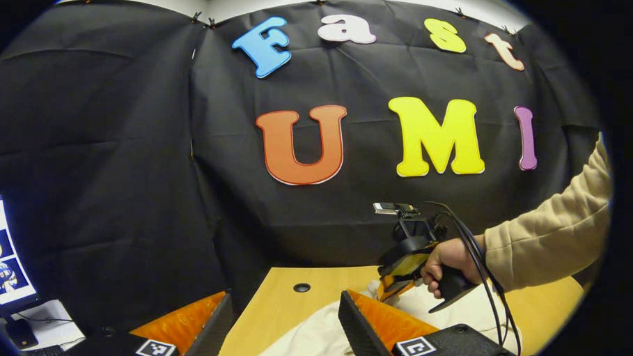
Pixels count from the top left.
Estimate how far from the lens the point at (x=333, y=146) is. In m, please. Maybe 0.710 m.
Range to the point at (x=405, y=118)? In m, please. Maybe 0.663 m.
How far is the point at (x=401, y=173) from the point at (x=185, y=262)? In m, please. Approximately 0.813 m.
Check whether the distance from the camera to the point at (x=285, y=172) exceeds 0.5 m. Yes
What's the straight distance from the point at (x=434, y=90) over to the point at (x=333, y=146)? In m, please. They're about 0.438 m apart.
